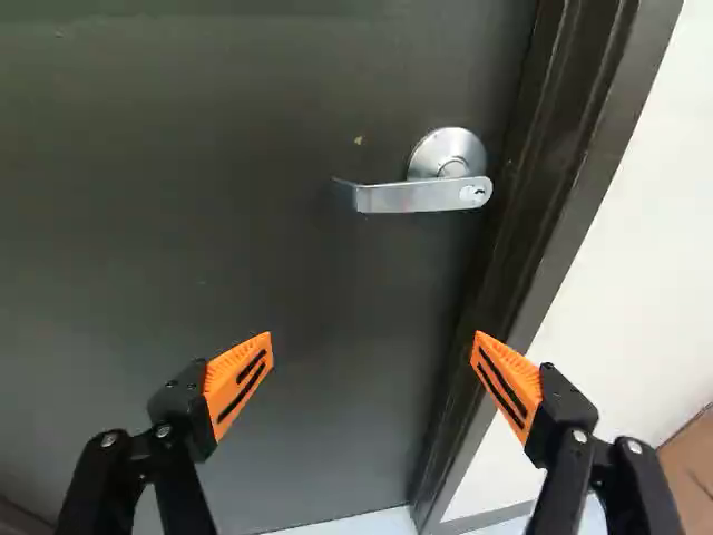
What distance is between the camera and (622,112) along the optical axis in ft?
0.633

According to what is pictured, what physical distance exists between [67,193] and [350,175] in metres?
0.271

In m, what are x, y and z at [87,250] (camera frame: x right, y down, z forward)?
(-0.293, -0.031, 0.275)

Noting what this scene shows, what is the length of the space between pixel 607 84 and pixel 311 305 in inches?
13.65

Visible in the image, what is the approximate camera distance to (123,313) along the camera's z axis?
31.8cm

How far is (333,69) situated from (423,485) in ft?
2.777

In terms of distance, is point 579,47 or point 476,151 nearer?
point 579,47

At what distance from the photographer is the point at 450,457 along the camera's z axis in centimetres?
51.2

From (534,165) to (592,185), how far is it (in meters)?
0.051

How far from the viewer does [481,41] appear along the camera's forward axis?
0.229 metres

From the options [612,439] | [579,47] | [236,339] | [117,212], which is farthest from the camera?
[612,439]

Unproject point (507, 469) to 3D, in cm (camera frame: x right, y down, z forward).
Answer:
(34.1, 45.7, 63.5)

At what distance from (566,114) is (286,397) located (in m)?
0.500

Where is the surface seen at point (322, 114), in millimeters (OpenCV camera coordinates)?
(-40, -151, 242)

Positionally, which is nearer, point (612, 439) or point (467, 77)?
point (467, 77)

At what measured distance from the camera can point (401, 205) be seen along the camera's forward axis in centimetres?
22.7

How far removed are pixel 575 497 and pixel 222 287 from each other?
344 millimetres

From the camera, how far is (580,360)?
437mm

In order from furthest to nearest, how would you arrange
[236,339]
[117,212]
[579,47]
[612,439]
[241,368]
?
[612,439] > [236,339] > [117,212] > [579,47] > [241,368]

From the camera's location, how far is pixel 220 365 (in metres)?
0.141

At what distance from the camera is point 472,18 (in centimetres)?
21.9

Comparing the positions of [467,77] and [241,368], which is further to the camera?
[467,77]

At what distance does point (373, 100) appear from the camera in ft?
0.795
